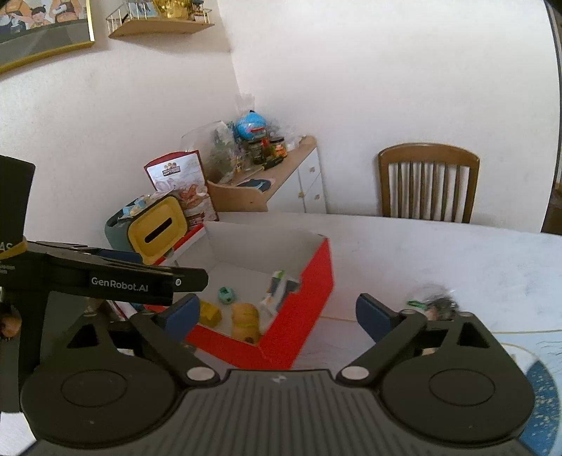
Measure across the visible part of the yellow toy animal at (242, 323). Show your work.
Actual size ≈ 4.1 cm
Endpoints: (231, 323), (259, 323)
Size in the image = 259 − 231 = 28 px
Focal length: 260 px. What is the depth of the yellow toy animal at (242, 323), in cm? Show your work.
Depth = focal length × actual size / size in the image = 260 × 4.1 / 28 = 38.1 cm
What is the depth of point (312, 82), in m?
1.03
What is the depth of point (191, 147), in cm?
80.6
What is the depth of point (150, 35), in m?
0.65
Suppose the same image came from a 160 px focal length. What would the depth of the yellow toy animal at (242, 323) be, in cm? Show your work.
Depth = focal length × actual size / size in the image = 160 × 4.1 / 28 = 23.4 cm
